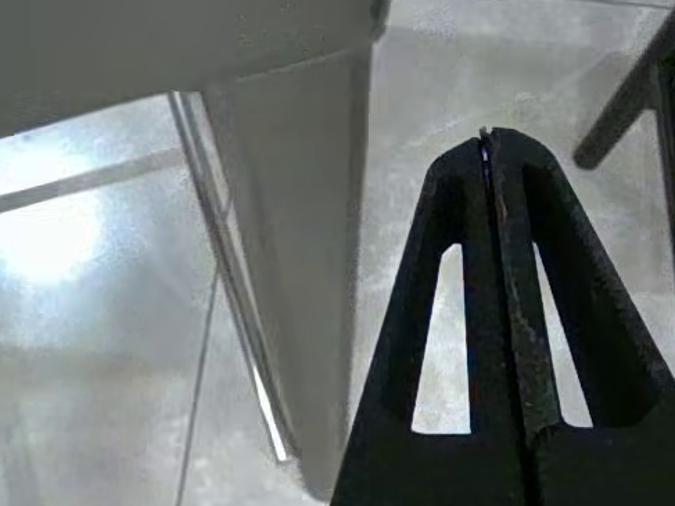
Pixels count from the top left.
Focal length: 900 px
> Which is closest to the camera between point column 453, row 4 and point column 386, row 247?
point column 386, row 247
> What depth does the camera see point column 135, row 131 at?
about 35 inches
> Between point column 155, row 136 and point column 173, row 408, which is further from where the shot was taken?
point column 155, row 136
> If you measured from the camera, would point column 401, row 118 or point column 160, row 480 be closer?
point column 160, row 480
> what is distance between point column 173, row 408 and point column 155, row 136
about 11 inches
